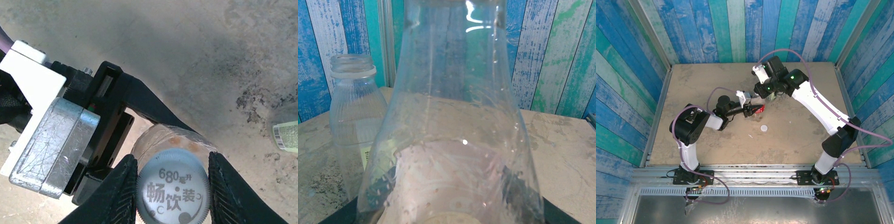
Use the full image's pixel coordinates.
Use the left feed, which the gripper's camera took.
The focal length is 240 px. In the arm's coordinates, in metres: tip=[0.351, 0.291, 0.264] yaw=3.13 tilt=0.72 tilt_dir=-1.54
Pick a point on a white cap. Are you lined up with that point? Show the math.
White cap: at (173, 196)
Spot straight below the gripper: (173, 166)
Gap right in the image ≈ 0.000 m
Gap up in the image ≈ -0.010 m
Image right, in the arm's axes = (cos(yaw), sin(yaw)) = (cos(3.13), sin(3.13)) = (-1.000, 0.012)
Image up, in the arm's axes = (-sin(yaw), cos(yaw)) = (-0.012, -1.000)
Move = gap right × image right + gap up × image up = 0.000 × (-1.000, 0.012) + (-0.010) × (-0.012, -1.000) = (0.000, 0.010) m
Goal = tip + move = (0.351, 0.291) + (0.000, 0.010) = (0.351, 0.301) m
Length of the move = √(0.000² + 0.010²) = 0.010 m
Lined up (within 0.02 m)? 0.010 < 0.02, so yes
